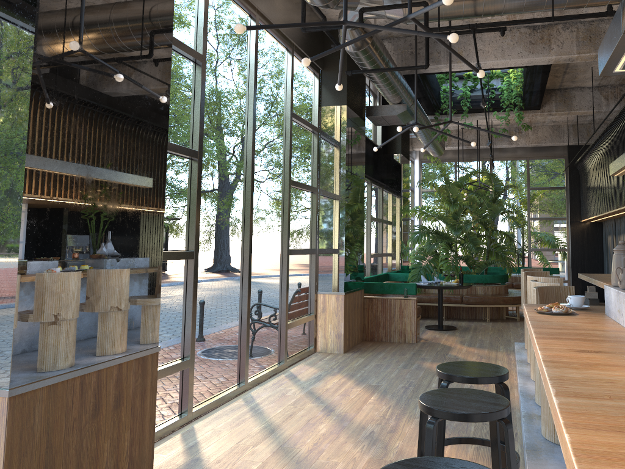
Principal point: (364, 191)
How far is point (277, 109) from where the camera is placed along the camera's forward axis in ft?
20.2

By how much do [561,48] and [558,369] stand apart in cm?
669

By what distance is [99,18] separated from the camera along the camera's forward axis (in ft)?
9.32

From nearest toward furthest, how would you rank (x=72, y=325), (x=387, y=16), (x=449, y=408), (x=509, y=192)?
1. (x=449, y=408)
2. (x=72, y=325)
3. (x=387, y=16)
4. (x=509, y=192)

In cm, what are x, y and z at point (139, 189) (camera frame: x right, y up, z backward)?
(-130, 1, -313)

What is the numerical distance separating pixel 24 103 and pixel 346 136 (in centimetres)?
507

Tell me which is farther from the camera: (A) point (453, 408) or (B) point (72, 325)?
(B) point (72, 325)

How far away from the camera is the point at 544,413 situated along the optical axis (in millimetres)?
3564

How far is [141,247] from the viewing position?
3148mm

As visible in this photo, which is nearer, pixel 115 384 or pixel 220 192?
pixel 115 384

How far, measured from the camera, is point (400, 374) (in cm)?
589

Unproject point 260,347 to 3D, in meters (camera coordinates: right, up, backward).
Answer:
(-1.08, -1.62, -5.64)

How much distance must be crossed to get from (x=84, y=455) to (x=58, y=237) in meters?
1.10

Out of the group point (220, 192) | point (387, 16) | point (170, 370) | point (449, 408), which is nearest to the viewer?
point (449, 408)

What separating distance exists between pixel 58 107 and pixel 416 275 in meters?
8.61

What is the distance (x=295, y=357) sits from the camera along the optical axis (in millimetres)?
6422

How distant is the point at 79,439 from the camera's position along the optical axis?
266cm

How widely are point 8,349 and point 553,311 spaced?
2547 mm

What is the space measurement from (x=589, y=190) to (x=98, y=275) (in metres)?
11.7

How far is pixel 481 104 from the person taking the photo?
6.93 m

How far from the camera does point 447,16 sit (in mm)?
5065

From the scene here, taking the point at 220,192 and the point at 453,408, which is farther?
the point at 220,192

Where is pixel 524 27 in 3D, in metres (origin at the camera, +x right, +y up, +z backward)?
(2.23, 2.28, -7.55)
